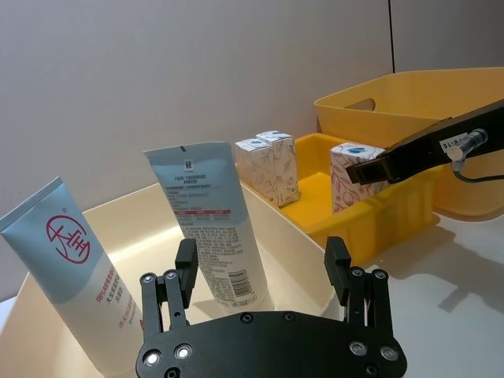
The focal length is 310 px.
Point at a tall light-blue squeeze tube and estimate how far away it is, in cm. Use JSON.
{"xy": [46, 230], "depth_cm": 20.1}
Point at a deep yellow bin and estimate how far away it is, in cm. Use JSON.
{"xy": [386, 218], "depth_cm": 30.8}
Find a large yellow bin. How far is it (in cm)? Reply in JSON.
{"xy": [365, 116], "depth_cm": 40.0}
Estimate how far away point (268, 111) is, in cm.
50.2
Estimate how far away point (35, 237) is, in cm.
19.0
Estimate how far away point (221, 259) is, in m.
0.247
